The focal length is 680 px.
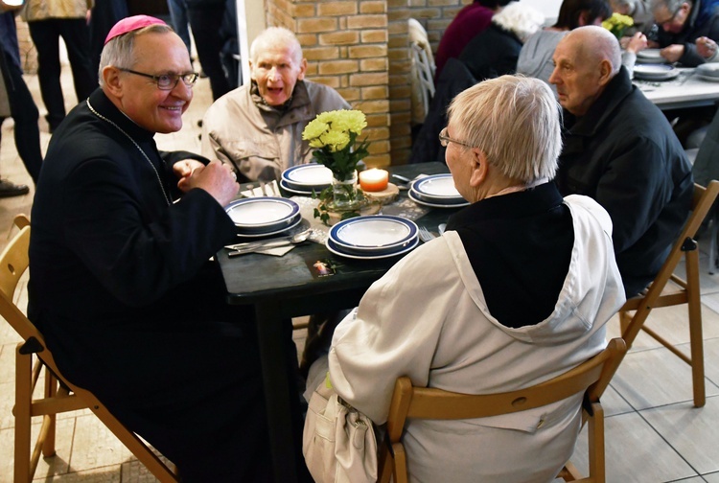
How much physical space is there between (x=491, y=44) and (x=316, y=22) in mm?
923

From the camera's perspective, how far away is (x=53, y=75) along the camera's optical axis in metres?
4.79

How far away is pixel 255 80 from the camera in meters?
2.71

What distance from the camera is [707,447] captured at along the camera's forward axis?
2260 mm

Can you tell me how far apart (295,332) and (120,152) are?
4.55 ft

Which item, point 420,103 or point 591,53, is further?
point 420,103

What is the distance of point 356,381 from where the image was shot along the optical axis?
1.43m

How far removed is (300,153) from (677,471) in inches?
69.3

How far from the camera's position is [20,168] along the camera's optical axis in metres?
4.98

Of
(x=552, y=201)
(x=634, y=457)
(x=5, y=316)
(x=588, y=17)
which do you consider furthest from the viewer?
(x=588, y=17)

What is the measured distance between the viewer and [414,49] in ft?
13.6

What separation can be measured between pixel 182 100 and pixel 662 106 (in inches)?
102

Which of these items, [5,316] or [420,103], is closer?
[5,316]

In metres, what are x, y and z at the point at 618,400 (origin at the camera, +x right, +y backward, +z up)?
(0.95, -2.50, -0.58)

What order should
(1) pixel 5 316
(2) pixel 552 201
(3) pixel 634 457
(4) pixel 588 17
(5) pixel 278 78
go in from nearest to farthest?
(2) pixel 552 201 < (1) pixel 5 316 < (3) pixel 634 457 < (5) pixel 278 78 < (4) pixel 588 17

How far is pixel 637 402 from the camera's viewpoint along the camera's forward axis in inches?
97.7

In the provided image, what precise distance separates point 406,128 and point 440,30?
93 cm

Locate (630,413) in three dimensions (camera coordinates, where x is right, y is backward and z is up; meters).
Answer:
(0.96, -2.43, -0.61)

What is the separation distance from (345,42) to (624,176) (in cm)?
202

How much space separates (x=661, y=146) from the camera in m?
2.11

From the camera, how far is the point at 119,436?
6.06 feet

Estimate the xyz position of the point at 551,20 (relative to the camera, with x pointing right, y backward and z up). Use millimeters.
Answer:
(1435, -5090, 1650)

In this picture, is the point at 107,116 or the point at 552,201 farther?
the point at 107,116
